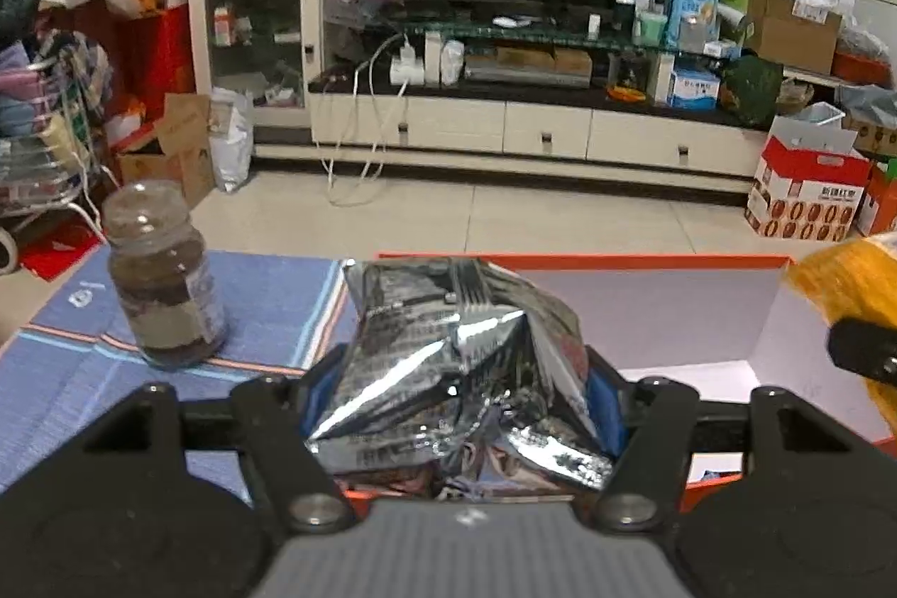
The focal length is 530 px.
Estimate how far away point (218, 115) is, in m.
1.403
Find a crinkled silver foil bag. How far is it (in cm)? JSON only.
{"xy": [464, 370], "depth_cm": 11.9}
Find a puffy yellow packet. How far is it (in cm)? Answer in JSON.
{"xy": [893, 278], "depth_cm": 13.7}
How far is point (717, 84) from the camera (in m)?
1.366
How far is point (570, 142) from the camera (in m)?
1.461
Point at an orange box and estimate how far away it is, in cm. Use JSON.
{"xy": [893, 204], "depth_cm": 127.8}
